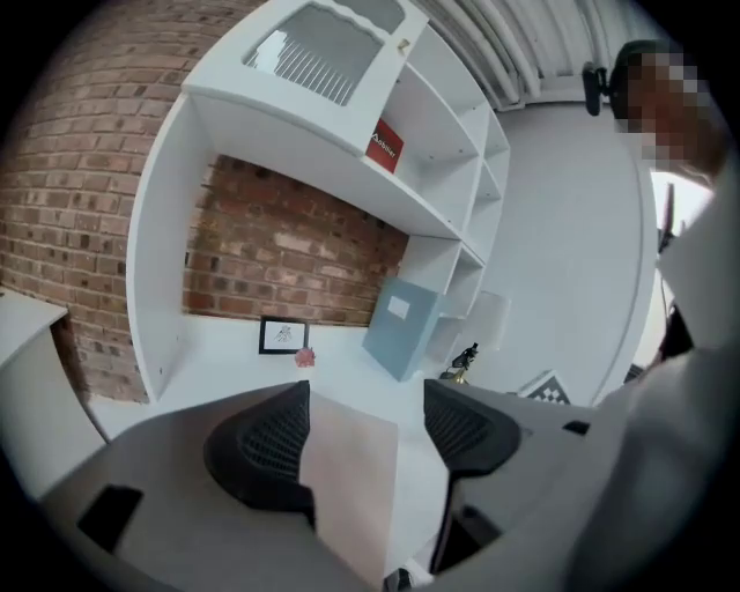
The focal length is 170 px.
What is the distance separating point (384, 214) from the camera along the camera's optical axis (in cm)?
53.3

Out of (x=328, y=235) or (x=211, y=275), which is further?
(x=328, y=235)

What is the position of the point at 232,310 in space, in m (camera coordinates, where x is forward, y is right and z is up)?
(0.477, -0.437, -0.048)

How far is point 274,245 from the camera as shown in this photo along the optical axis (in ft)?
1.63

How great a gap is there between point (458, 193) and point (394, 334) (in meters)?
0.54

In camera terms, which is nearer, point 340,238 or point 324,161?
point 324,161

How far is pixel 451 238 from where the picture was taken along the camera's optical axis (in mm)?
540

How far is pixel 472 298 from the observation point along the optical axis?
706 mm

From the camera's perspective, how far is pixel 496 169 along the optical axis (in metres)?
0.64

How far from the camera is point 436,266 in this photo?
574 millimetres

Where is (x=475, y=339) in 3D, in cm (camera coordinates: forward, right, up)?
(51.2, 34.8, -14.4)

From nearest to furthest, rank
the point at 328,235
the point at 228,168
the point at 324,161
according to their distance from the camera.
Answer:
1. the point at 324,161
2. the point at 228,168
3. the point at 328,235

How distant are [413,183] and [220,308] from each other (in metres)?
0.83

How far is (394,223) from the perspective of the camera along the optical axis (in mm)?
603

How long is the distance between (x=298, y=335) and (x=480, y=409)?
55.5 centimetres

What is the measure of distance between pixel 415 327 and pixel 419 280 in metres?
0.18

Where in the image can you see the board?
[346, 474]

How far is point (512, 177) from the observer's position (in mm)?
831
